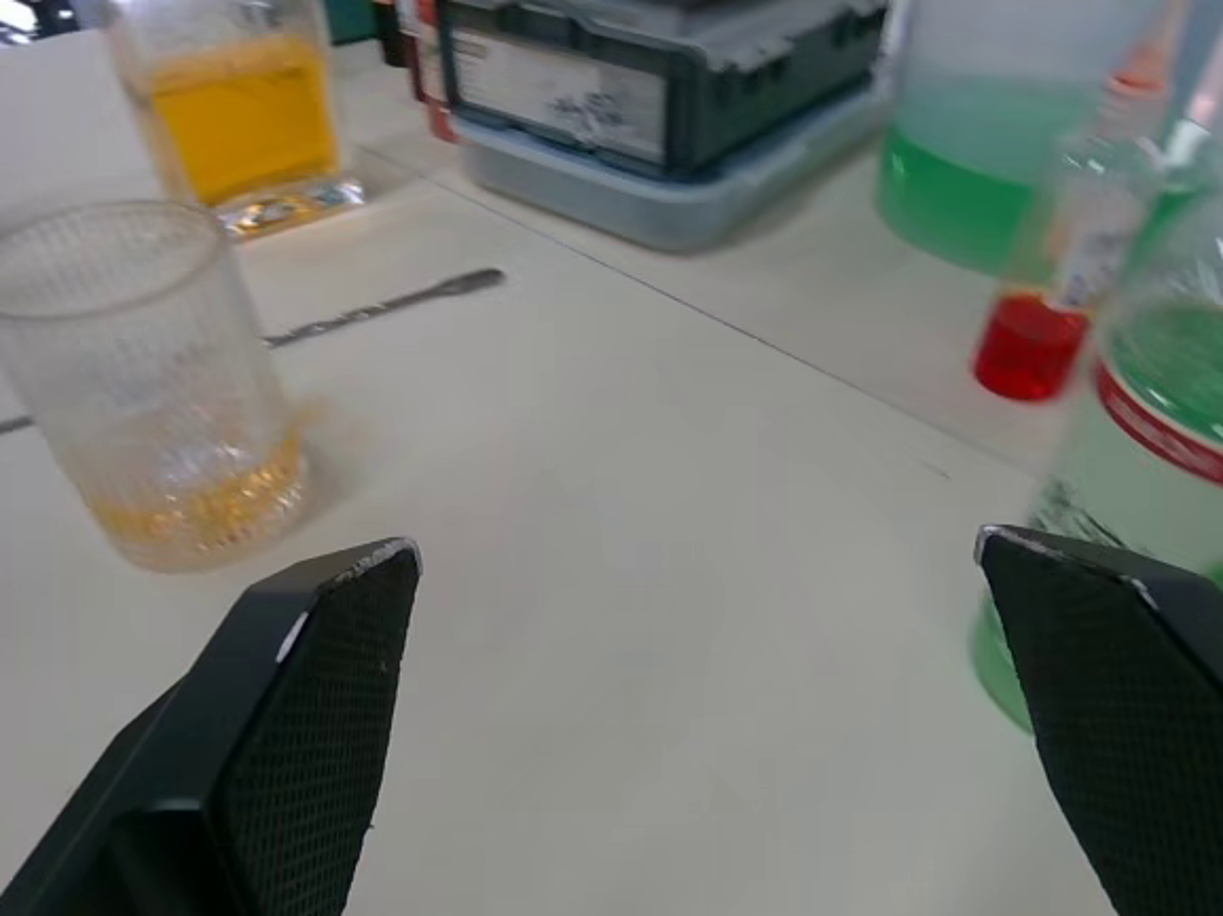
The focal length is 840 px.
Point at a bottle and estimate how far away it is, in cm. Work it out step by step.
Location: (1090, 210)
Edge pixels: (1047, 176), (1142, 221)
Size in the image = sqrt((1142 - 1047)^2 + (221 - 176)^2) = 105 px
True size: about 3.6 cm
Distance = focal length * true size / size in the image = 840 * 3.6 / 105 = 28.8 cm
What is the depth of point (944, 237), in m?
0.407
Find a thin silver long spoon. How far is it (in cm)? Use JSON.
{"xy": [479, 280], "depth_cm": 40.2}
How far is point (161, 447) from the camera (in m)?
0.238
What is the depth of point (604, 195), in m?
0.414
